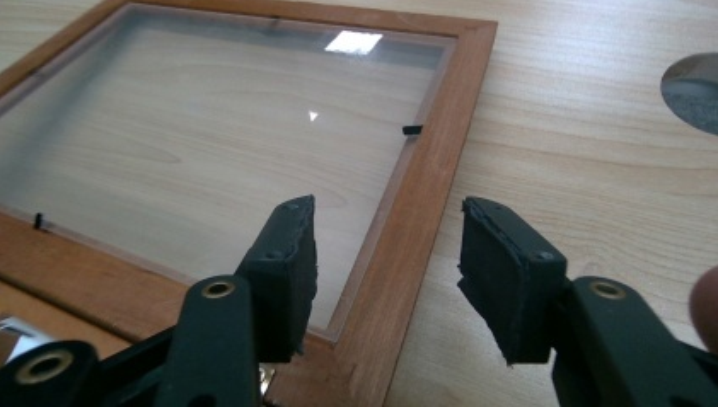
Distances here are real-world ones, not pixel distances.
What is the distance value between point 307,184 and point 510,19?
0.15m

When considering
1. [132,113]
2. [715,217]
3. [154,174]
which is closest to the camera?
[715,217]

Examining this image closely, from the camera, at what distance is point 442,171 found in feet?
0.45

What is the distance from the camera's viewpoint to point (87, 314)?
0.12 meters

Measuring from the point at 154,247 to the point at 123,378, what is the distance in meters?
0.14

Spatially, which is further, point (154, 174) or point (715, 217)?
point (154, 174)

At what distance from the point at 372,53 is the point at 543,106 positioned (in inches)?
3.83

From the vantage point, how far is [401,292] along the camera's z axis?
0.11 m

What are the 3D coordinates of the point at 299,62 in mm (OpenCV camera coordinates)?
(-36, -85, 222)

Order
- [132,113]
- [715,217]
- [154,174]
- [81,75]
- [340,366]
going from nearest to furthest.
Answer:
[340,366]
[715,217]
[154,174]
[132,113]
[81,75]

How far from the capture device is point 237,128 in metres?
0.21

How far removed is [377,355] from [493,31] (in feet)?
0.54

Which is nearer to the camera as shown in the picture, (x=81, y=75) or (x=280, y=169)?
(x=280, y=169)

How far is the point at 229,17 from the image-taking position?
25.0cm

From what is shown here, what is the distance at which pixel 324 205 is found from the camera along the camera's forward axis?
0.18m

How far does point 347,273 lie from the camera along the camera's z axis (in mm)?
161

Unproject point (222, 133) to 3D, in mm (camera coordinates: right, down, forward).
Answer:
(-76, -39, 207)

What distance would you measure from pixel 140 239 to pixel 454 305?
154mm

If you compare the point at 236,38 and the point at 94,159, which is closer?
the point at 94,159

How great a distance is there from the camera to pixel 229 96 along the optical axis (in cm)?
21.9

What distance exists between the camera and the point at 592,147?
167mm

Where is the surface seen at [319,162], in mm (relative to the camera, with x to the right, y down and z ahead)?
(-20, -21, 188)

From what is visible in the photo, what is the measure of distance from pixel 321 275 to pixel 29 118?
23.0cm
